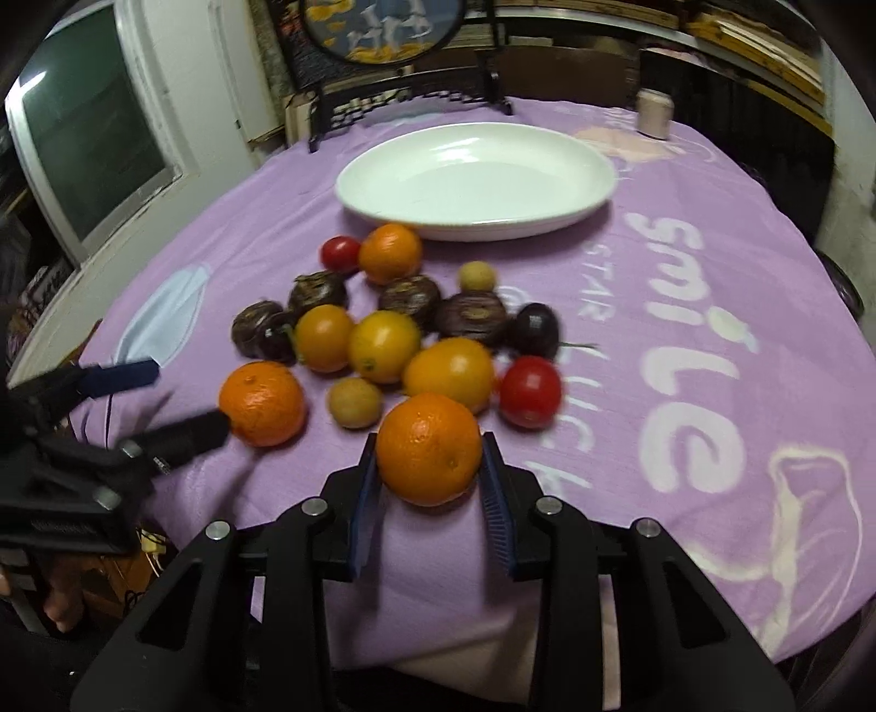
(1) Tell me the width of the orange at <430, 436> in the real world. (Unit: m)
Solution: About 0.03 meters.
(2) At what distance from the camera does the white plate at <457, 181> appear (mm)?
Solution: Roughly 294 millimeters from the viewpoint.
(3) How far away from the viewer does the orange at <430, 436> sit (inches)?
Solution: 4 inches from the camera.
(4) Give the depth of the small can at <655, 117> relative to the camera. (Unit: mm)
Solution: Its depth is about 362 millimeters.
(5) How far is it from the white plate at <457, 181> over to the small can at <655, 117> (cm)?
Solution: That's roughly 43 centimeters.
